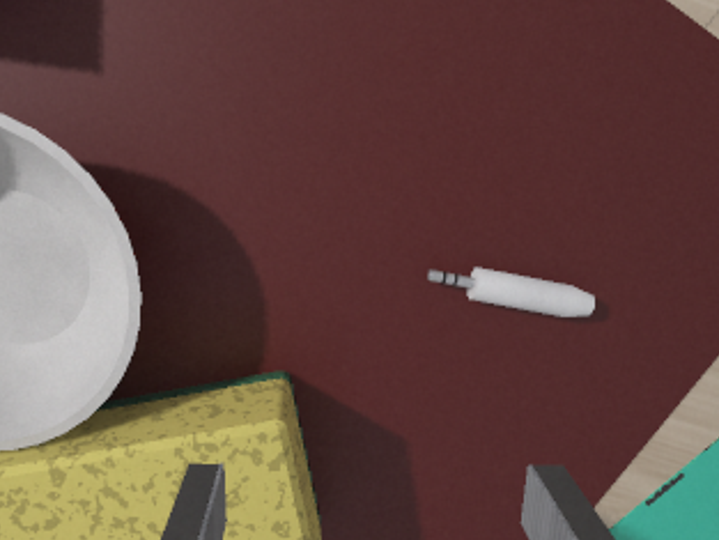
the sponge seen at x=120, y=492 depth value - 6 inches.
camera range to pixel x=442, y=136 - 7 inches.
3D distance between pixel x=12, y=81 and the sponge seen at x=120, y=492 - 5 inches.
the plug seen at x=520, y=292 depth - 7 inches.
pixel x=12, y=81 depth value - 7 inches.
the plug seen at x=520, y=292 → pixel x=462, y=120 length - 2 inches.
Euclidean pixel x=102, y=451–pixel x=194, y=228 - 3 inches.
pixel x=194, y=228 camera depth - 7 inches.
